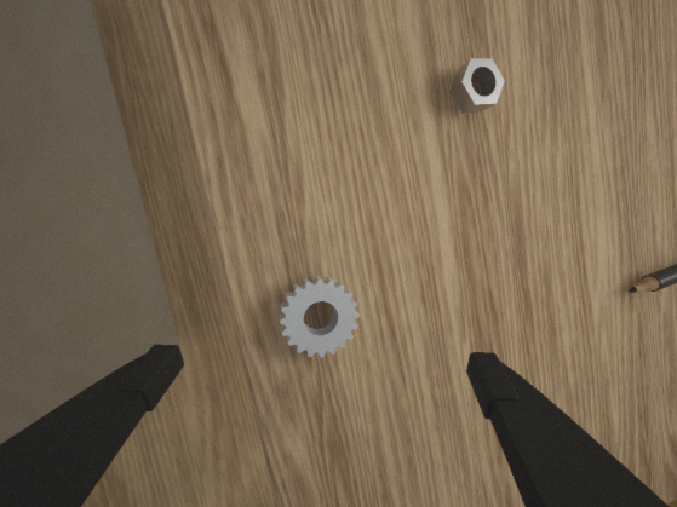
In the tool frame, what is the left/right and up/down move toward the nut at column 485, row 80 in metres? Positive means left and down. (-0.070, -0.089)
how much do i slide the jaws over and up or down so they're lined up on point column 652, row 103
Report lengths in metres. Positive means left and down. (-0.179, -0.080)
